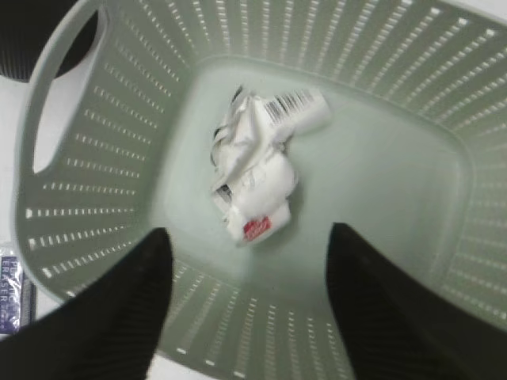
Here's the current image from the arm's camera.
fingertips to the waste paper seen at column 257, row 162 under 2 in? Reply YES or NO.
NO.
